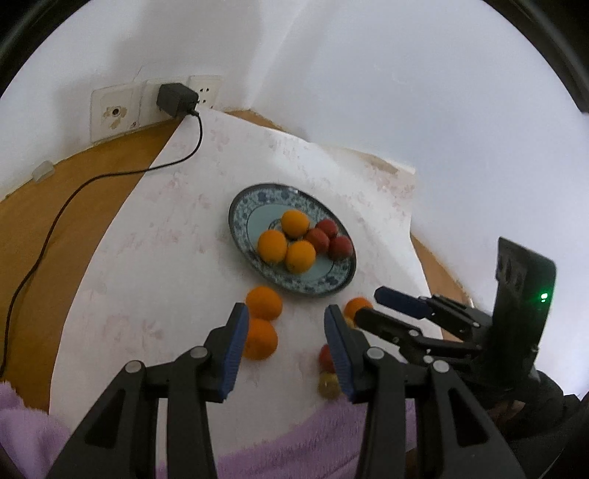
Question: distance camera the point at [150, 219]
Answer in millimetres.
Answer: I'd say 214 millimetres.

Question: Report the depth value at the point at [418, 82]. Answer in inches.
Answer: It's roughly 11.9 inches from the lens.

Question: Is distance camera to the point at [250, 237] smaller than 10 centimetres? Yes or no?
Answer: no

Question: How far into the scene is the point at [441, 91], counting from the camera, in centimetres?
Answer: I'd estimate 28.6 centimetres.

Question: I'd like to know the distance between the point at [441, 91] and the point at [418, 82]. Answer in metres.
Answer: They're about 0.054 metres apart.

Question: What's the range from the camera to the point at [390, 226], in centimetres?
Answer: 45.5 centimetres, roughly.

